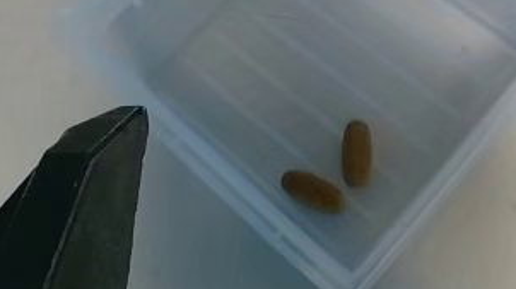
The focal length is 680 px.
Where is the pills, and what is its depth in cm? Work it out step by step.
Location: (315, 192)
Opposite edges: (282, 175), (343, 206)
Size in the image = sqrt((343 - 282)**2 + (206 - 175)**2) = 68 px
True size ~ 1.8 cm
Distance = focal length * true size / size in the image = 680 * 1.8 / 68 = 18.0 cm
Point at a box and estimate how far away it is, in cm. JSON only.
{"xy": [332, 24], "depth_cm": 20.8}
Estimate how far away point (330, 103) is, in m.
0.196
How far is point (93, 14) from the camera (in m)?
0.191
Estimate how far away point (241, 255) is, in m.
0.181
